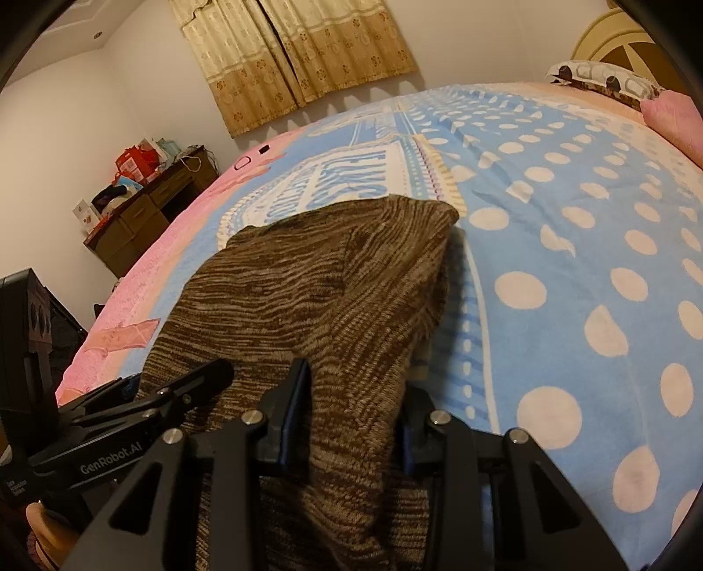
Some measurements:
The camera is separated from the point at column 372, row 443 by 0.079 meters.
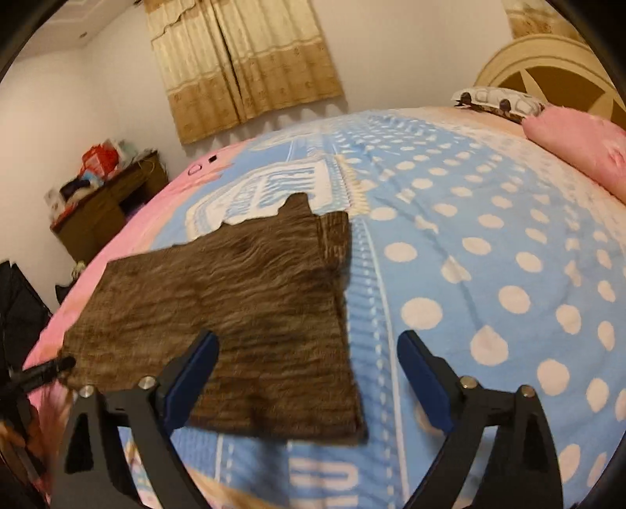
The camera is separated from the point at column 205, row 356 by 0.095 meters.
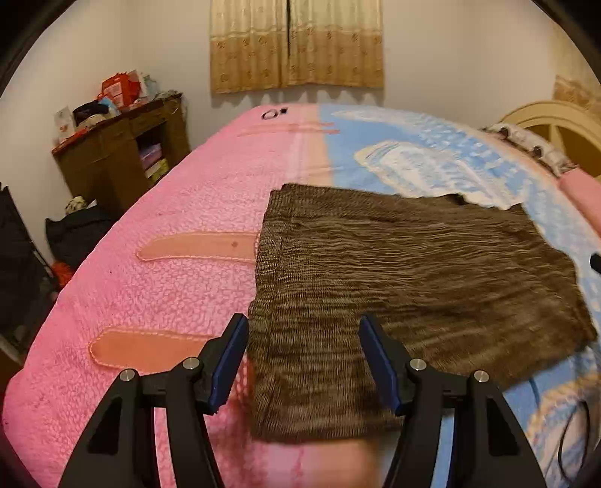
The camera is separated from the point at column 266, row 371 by 0.122 meters.
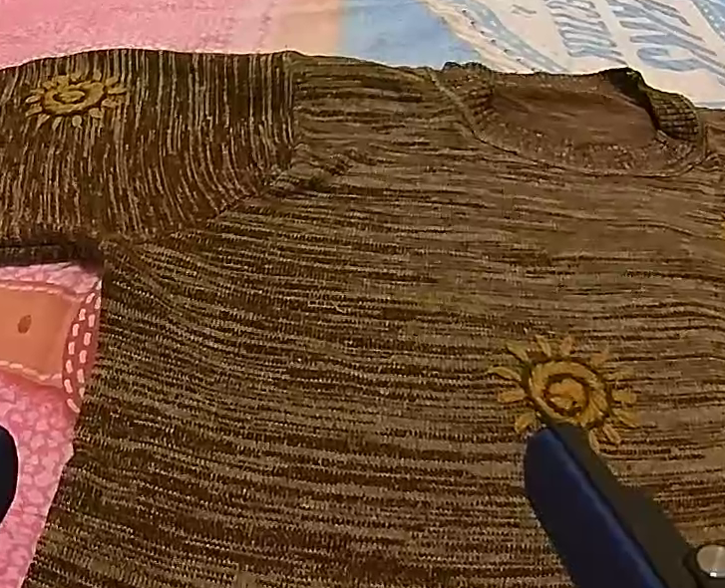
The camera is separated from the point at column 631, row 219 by 0.266 meters.
